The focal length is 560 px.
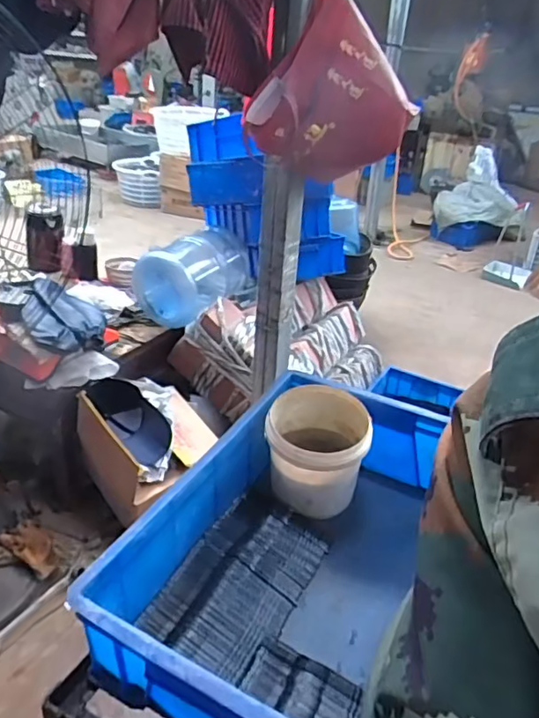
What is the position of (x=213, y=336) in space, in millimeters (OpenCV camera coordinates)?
(-191, -80, 1908)

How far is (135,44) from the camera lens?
3.967 feet

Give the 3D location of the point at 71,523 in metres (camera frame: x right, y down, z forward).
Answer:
(-0.622, 0.516, 1.793)

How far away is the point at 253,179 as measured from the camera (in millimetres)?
1953

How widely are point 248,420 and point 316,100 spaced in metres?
0.777

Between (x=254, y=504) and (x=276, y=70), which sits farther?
(x=276, y=70)

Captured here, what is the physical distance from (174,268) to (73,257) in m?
0.632

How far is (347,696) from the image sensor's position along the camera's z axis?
0.649 meters

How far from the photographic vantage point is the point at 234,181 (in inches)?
78.95

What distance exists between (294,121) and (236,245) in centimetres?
92.4

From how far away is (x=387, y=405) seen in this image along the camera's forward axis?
0.921 meters

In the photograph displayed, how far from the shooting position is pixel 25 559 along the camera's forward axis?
61.48 inches

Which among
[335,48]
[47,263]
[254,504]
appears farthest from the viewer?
[47,263]

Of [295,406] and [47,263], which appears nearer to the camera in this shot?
[295,406]

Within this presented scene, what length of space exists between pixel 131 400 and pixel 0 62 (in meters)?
0.979

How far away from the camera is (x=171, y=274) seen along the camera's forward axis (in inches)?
77.31

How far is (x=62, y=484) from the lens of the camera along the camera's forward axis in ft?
6.266

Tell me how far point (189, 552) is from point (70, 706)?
225 millimetres

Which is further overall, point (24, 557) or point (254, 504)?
point (24, 557)

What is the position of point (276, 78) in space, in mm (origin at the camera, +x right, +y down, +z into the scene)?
(15, -626, 1216)

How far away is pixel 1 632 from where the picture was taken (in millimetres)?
1452

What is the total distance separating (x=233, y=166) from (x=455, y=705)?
1.986 meters

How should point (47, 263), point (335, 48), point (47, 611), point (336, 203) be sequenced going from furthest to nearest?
1. point (336, 203)
2. point (47, 263)
3. point (47, 611)
4. point (335, 48)
